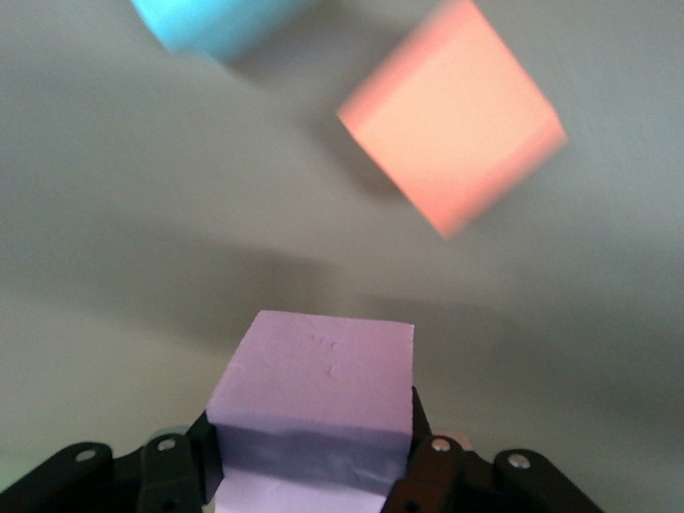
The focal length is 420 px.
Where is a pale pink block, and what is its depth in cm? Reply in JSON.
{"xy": [322, 375], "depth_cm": 13.5}
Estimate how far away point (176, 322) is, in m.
0.259
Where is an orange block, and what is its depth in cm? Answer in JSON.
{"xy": [453, 128], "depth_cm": 15.4}
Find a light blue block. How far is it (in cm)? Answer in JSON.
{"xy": [218, 21], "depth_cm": 16.1}
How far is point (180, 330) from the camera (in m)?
0.261
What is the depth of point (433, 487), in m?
0.090
